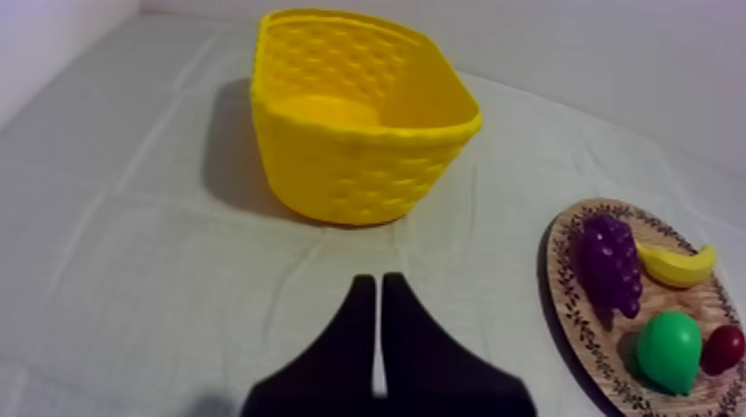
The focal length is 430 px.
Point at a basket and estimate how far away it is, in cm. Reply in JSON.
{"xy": [328, 90], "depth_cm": 49.5}
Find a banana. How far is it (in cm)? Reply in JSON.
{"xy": [679, 271], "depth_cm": 41.5}
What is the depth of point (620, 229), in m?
0.391
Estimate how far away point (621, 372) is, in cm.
31.8
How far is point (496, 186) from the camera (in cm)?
48.3
